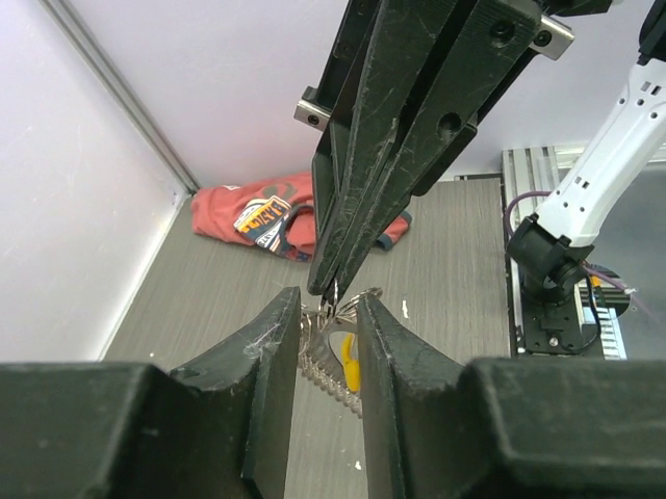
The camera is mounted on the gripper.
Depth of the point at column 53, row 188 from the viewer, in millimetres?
696 mm.

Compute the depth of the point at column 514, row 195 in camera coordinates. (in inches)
28.3 in.

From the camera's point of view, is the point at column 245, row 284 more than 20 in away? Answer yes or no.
Yes.

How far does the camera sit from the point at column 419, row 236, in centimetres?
72.0 cm.

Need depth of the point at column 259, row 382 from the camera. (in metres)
0.073 m.

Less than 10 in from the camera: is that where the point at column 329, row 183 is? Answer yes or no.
Yes.

